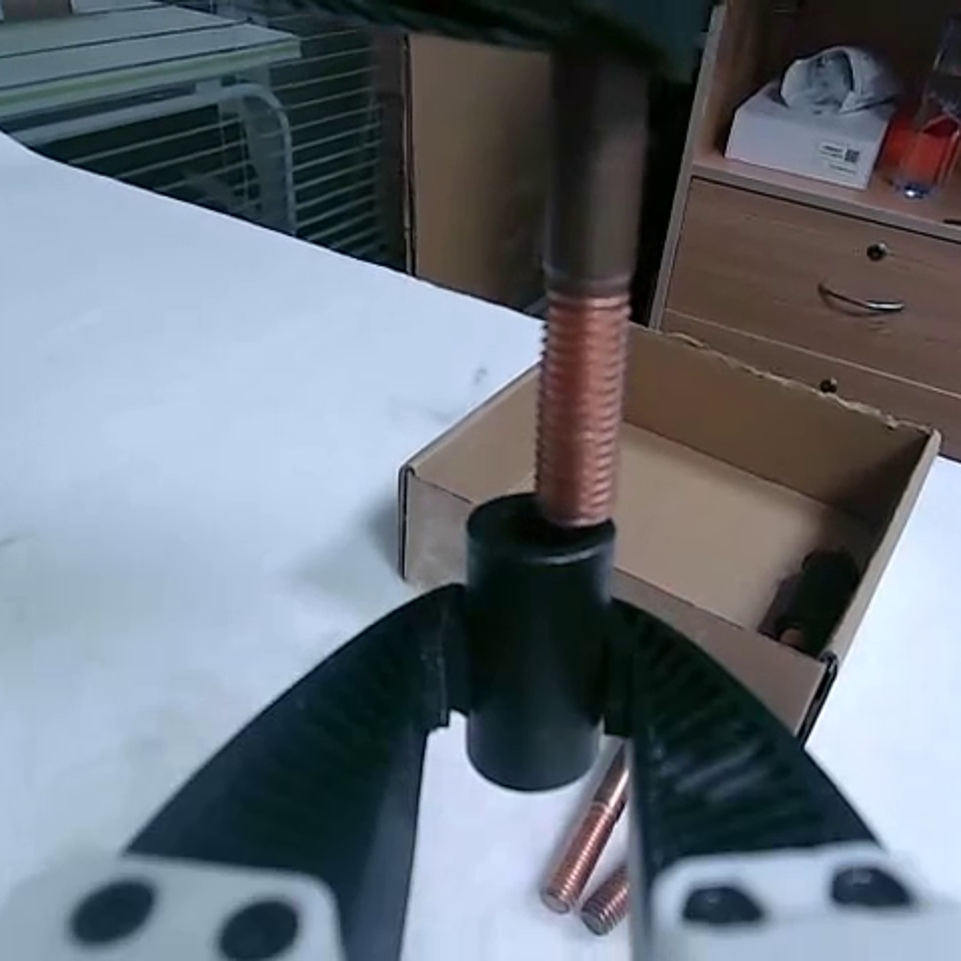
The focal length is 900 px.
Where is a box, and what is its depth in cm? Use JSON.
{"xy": [835, 149], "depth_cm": 112.3}
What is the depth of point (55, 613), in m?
0.298
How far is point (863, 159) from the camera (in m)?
1.120
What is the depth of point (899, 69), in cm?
122.4
